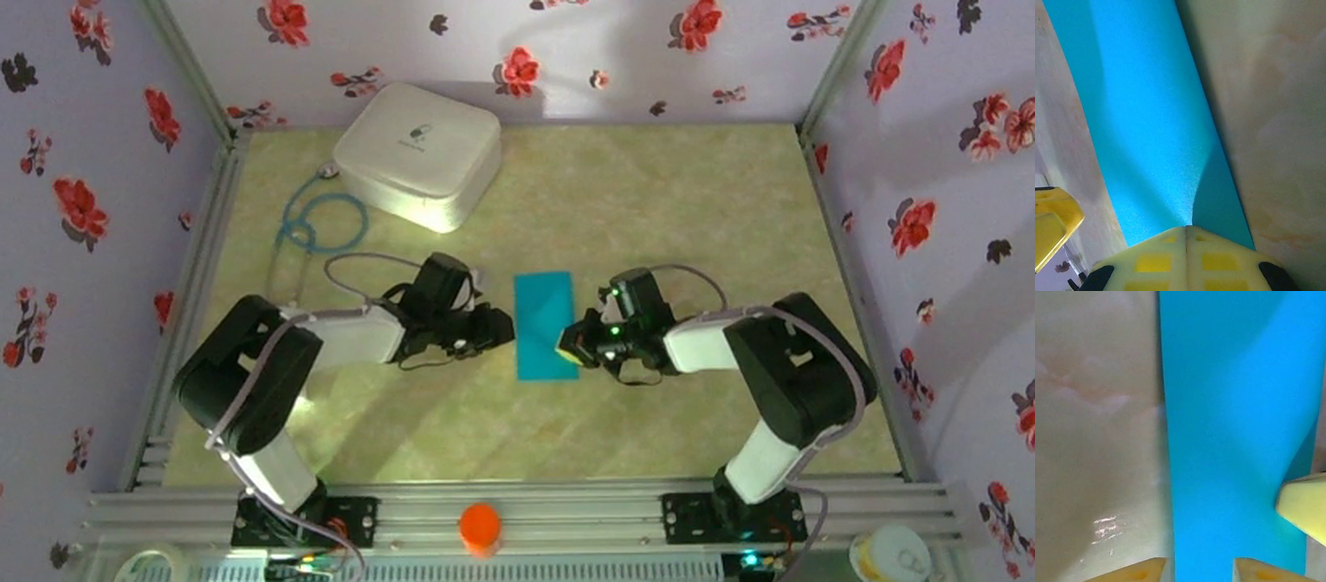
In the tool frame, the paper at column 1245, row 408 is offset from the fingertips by 0.02 meters right, 0.02 meters up and 0.06 meters forward.
